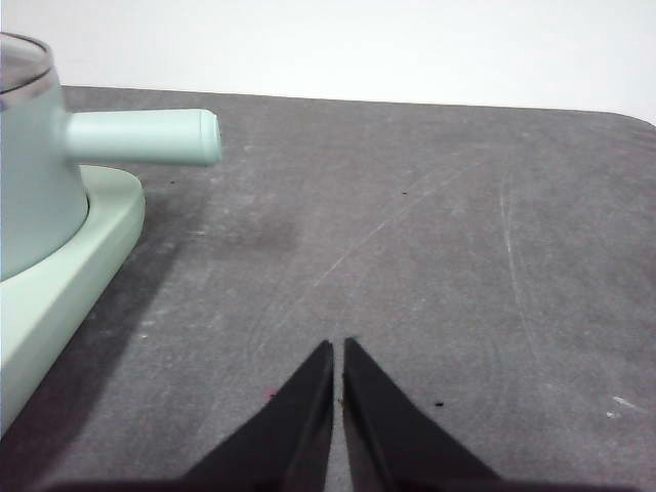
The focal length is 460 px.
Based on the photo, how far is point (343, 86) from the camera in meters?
0.680

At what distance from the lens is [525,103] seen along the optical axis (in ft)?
2.258

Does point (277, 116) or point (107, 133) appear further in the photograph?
point (277, 116)

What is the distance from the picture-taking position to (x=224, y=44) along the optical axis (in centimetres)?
65.5

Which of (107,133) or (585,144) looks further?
(585,144)

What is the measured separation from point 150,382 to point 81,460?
0.049 meters

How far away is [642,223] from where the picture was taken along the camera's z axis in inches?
16.65

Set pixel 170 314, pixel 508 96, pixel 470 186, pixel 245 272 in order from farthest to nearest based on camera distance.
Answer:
1. pixel 508 96
2. pixel 470 186
3. pixel 245 272
4. pixel 170 314

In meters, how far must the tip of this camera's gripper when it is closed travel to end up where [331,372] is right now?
0.016

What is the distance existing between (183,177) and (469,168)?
30.0 cm

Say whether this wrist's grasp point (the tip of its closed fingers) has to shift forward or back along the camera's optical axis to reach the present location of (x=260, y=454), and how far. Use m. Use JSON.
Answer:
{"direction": "back", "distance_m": 0.051}

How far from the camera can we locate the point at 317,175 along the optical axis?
47.3 cm

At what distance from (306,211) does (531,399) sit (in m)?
0.236

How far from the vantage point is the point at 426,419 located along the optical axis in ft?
0.269

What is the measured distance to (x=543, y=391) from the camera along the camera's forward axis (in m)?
0.261

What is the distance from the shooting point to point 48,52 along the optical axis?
247 millimetres

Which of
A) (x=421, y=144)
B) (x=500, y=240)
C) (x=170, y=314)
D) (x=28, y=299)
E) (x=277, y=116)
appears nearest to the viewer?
(x=28, y=299)

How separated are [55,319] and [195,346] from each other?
0.251ft

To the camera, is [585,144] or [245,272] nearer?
[245,272]

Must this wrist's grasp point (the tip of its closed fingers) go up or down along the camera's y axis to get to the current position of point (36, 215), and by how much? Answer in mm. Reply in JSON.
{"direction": "up", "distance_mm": 45}

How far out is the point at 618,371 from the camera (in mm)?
276

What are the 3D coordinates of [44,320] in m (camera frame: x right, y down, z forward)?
(-0.137, 0.036, 0.219)

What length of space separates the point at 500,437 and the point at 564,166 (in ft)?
1.247

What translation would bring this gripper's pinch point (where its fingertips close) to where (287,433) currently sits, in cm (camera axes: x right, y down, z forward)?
(-0.9, 0.2, -4.5)

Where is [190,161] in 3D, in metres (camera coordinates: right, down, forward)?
(-0.081, -0.046, 0.256)

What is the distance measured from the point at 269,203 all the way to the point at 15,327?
24.1cm

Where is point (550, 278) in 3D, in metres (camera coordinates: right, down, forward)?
(0.160, 0.025, 0.347)
